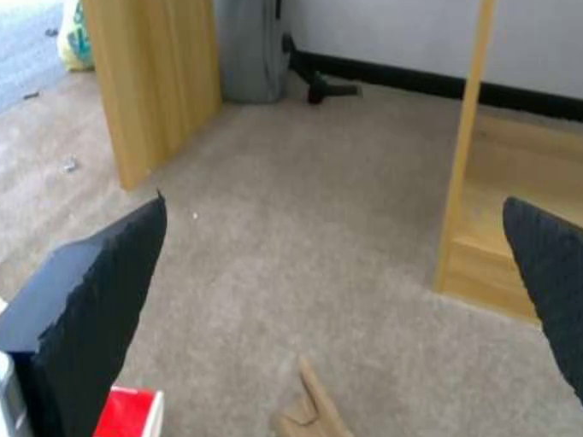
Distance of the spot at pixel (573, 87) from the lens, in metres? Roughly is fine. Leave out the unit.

1.02

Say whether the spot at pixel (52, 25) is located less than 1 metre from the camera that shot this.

nope

